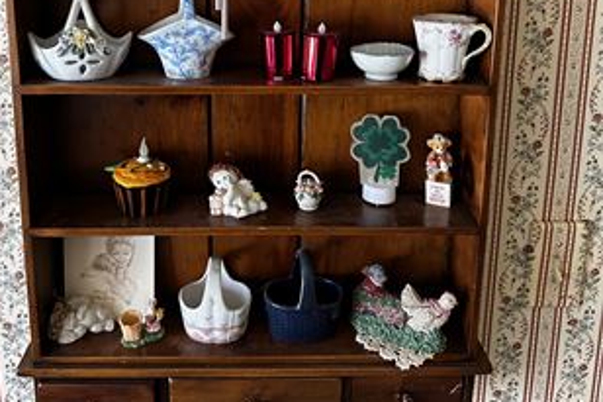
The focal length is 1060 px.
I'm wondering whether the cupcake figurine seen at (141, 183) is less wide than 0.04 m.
nope
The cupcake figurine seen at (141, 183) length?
0.090 m or so.
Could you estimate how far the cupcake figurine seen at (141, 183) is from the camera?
About 1.206 m from the camera.
